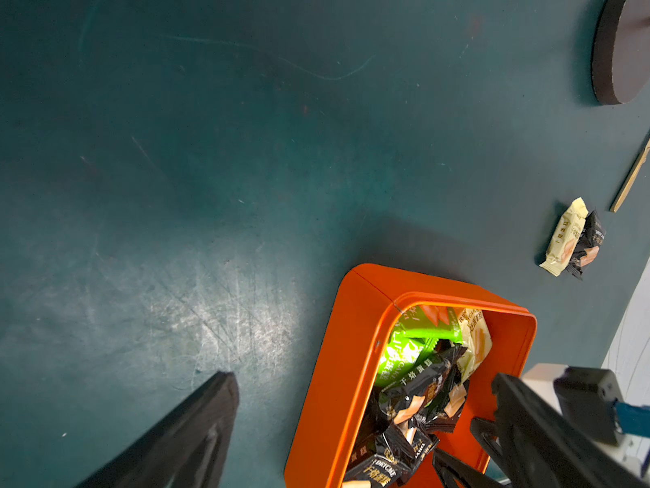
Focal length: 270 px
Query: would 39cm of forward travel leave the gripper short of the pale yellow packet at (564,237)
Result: no
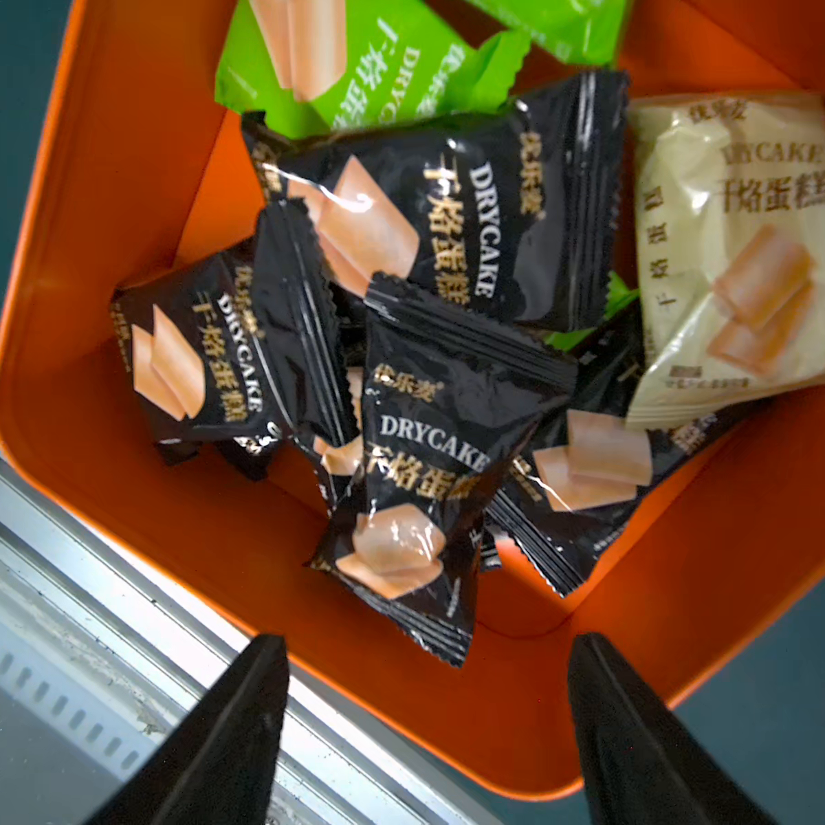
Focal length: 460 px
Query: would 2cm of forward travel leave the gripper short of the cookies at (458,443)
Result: yes
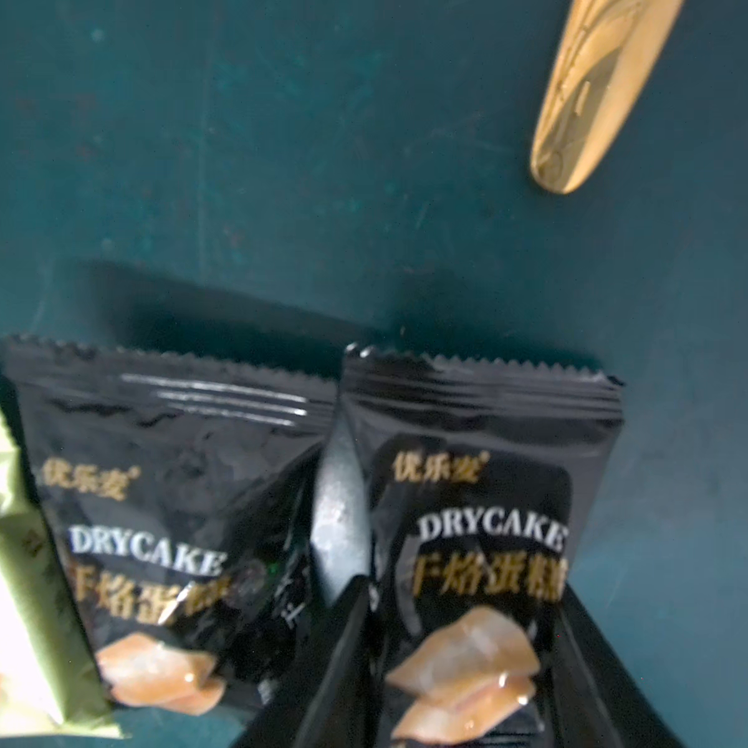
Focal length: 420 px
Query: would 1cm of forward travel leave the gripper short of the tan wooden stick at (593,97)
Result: yes
